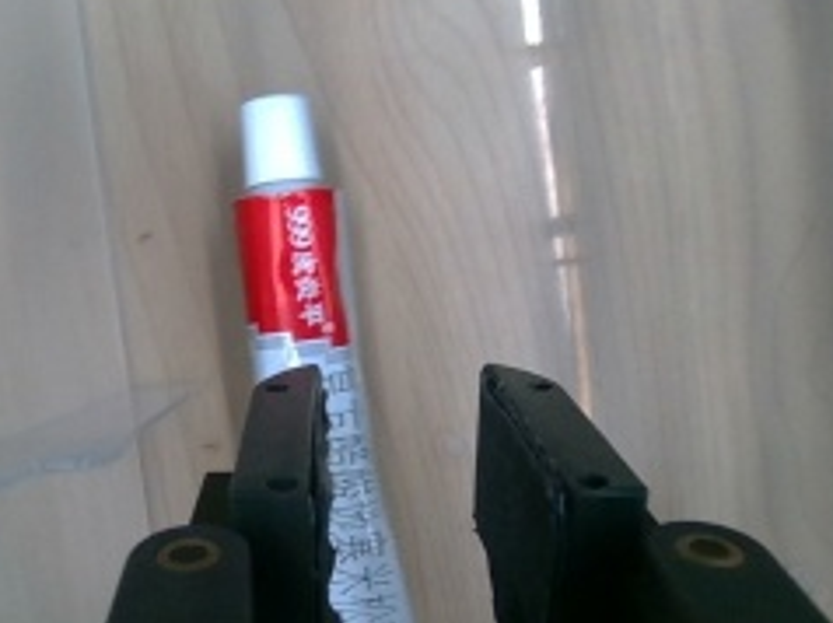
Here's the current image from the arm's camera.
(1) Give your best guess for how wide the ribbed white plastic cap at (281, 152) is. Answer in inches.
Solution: About 0.5 in.
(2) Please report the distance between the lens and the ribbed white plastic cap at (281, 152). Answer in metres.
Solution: I'd say 0.137 m.
